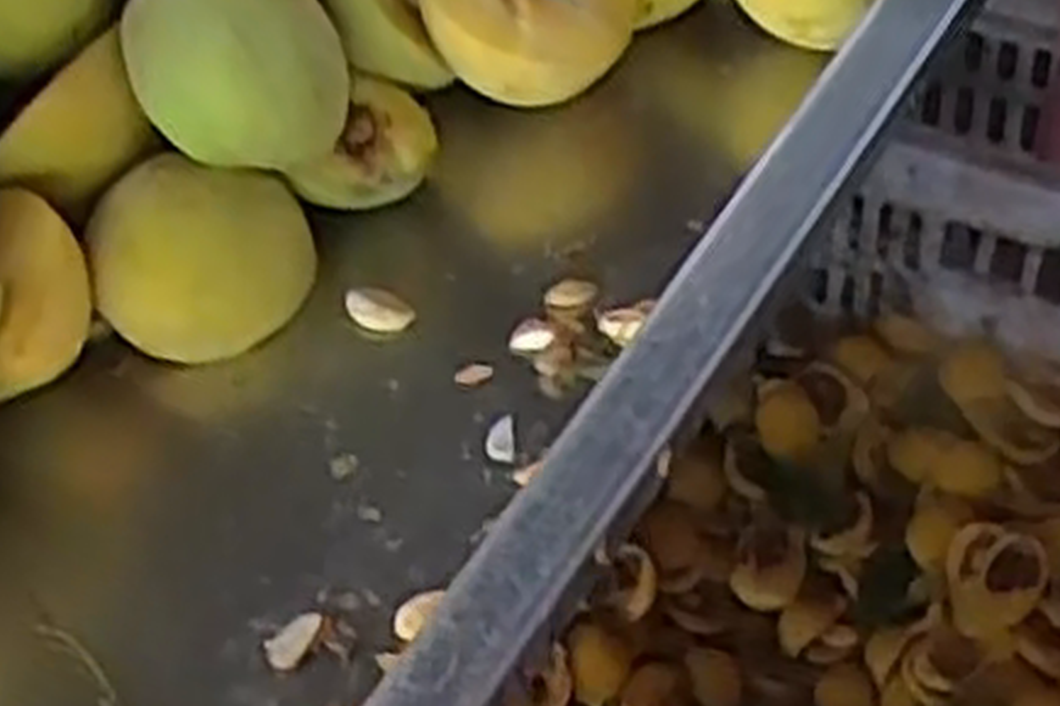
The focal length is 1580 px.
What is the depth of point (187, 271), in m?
0.420
